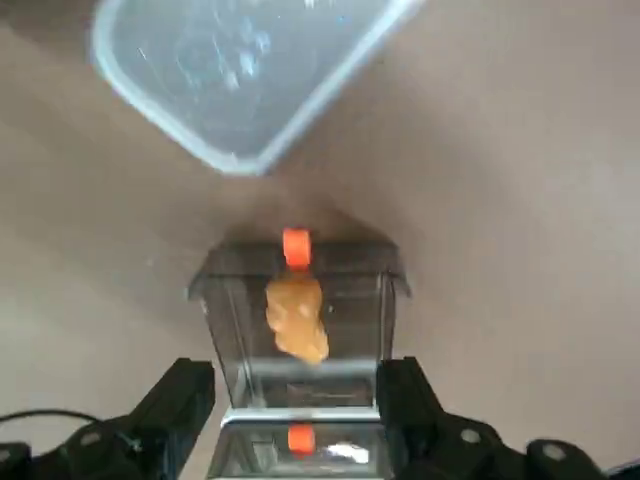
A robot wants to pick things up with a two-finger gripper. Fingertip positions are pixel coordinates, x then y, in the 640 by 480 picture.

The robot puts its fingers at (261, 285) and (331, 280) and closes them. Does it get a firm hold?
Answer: Yes

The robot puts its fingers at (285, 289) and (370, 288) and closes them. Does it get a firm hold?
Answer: No

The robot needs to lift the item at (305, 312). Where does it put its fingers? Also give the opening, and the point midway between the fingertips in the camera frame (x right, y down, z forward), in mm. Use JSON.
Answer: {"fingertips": [[256, 293], [339, 288]], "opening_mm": 58, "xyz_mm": [-17, 32, 265]}

